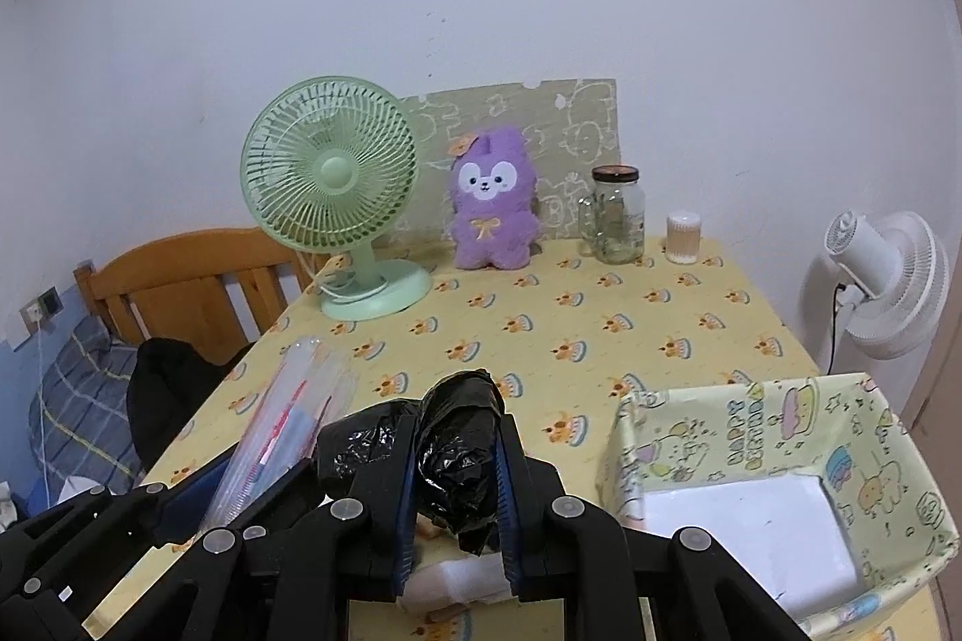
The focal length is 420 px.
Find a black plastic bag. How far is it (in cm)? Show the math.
Position in the image: (463, 408)
Edge pixels: (416, 456), (494, 462)
Size in the image = √((494 − 416)² + (462 − 456)²) = 78 px
Real size ≈ 2.0 cm
Depth = focal length × real size / size in the image = 420 × 2.0 / 78 = 10.8 cm
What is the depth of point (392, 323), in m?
0.54
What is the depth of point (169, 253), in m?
0.83
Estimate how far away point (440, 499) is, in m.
0.10
